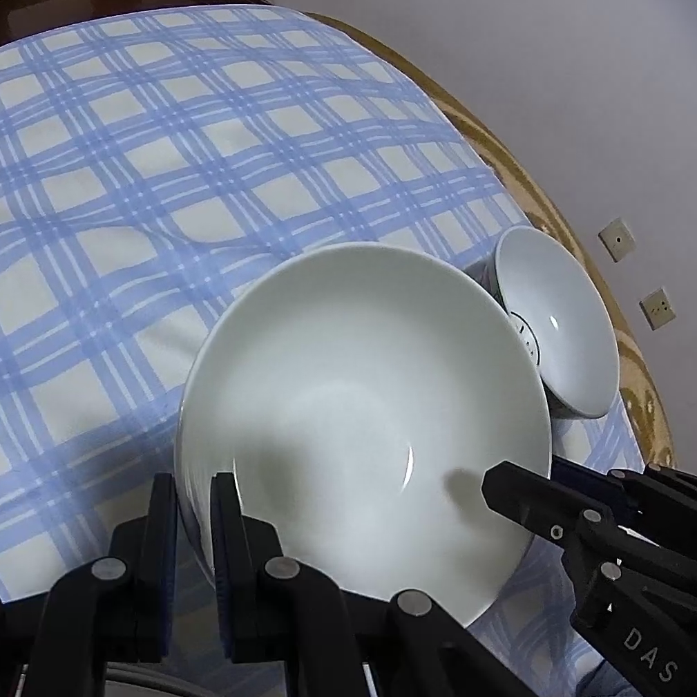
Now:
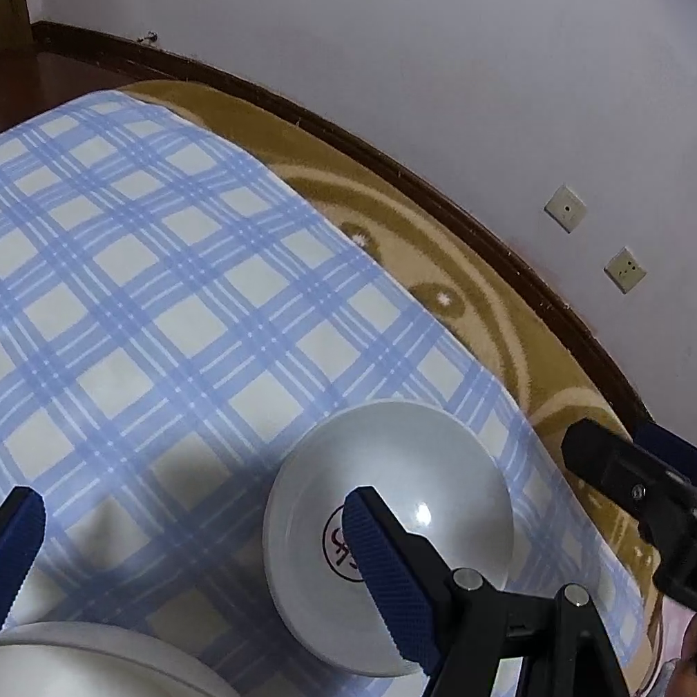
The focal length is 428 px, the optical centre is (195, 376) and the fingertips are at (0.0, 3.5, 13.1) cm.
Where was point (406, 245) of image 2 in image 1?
[519, 185]
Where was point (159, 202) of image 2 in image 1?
[322, 86]
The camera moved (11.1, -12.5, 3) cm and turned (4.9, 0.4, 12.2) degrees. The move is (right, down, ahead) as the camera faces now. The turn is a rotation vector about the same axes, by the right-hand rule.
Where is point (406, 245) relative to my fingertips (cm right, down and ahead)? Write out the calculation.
Same point in image 1: (519, 185)
Lens distortion: too large to triangulate
Depth by eye ≈ 28.6 cm
Right of the camera ≈ 16.1 cm
Down from the camera ≈ -10.0 cm
Offset = (right, down, depth) − fingertips = (16.1, -10.0, 28.6) − (0.0, 3.5, 13.1) = (16.1, -13.5, 15.5) cm
If I closed now, would that point be between the fingertips? no
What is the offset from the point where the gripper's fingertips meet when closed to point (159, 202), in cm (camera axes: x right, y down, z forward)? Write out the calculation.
Same point in image 1: (322, 86)
Lens distortion: too large to triangulate
Depth by eye ≈ 26.8 cm
Right of the camera ≈ -2.4 cm
Down from the camera ≈ -11.6 cm
Offset = (right, down, depth) − fingertips = (-2.4, -11.6, 26.8) − (0.0, 3.5, 13.1) = (-2.4, -15.1, 13.7) cm
If I closed now, would that point be between the fingertips? no
